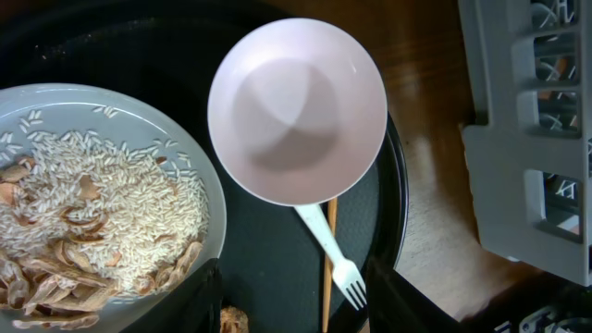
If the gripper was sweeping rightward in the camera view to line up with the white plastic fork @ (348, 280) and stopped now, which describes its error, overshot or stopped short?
stopped short
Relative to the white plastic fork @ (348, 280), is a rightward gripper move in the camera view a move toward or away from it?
toward
